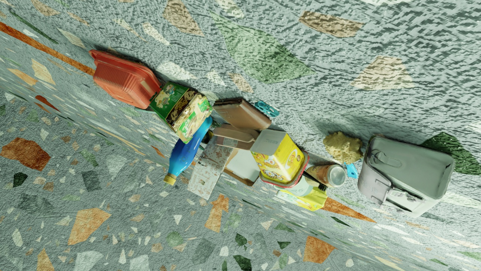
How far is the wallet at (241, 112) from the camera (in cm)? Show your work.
Edge pixels: (219, 99), (261, 130)
Physical size across the line of sight ~ 12.2 cm
Size in the image = sqrt((261 - 219)**2 + (130 - 99)**2) = 52 px
Focal length ~ 340 px
Depth = focal length * physical size / size in the image = 340 * 12.2 / 52 = 79.8 cm
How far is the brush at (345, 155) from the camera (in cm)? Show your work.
Edge pixels: (324, 138), (357, 177)
Physical size across the line of sight ~ 11.6 cm
Size in the image = sqrt((357 - 324)**2 + (177 - 138)**2) = 51 px
Depth = focal length * physical size / size in the image = 340 * 11.6 / 51 = 77.3 cm
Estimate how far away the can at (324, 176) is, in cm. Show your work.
Edge pixels: (305, 178), (345, 178)
Physical size across the line of sight ~ 10.7 cm
Size in the image = 345 - 305 = 40 px
Depth = focal length * physical size / size in the image = 340 * 10.7 / 40 = 90.9 cm
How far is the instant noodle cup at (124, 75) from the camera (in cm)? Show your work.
Edge pixels: (91, 56), (161, 83)
Physical size across the line of sight ~ 19.4 cm
Size in the image = sqrt((161 - 91)**2 + (83 - 56)**2) = 75 px
Depth = focal length * physical size / size in the image = 340 * 19.4 / 75 = 87.9 cm
